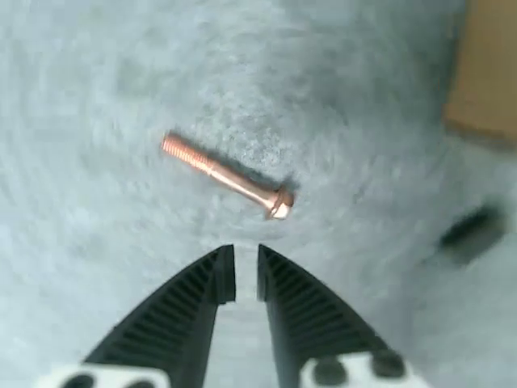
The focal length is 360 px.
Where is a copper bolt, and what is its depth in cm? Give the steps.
Location: (225, 177)
Edges: (170, 133), (288, 211)
Size in the image = √((288 - 170)² + (211 - 133)²) = 141 px
True size ≈ 7.6 cm
Distance from the camera = focal length × true size / size in the image = 360 × 7.6 / 141 = 19.4 cm
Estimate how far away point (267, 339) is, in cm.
23.4
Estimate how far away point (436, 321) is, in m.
0.234
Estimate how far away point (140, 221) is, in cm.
20.6
